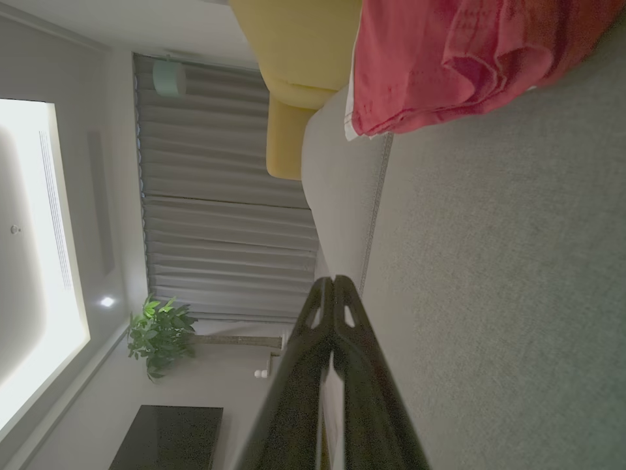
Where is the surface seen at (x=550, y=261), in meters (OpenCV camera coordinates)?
(0.106, 0.012, 0.137)

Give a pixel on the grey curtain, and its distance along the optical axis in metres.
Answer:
(225, 216), 3.836 metres

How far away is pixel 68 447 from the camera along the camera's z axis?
2.364 meters

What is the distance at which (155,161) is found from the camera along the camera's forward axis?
3596mm

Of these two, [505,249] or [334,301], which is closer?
[334,301]

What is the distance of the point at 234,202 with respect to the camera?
3802 millimetres

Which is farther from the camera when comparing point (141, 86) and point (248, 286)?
point (248, 286)

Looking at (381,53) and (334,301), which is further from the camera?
(381,53)

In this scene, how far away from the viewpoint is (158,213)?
3762 mm

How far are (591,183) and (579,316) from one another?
5.4 centimetres

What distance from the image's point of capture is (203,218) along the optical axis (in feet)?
12.540

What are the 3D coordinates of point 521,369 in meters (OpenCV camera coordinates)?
(0.100, 0.065, 0.143)

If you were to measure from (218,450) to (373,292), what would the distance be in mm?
2839

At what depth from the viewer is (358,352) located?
0.070m

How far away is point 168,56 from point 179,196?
1366 mm

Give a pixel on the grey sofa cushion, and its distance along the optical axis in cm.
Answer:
(565,294), 12.8 cm

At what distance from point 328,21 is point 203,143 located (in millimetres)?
3282

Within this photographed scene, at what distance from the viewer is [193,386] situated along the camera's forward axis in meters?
3.115

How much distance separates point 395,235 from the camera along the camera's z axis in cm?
32.2
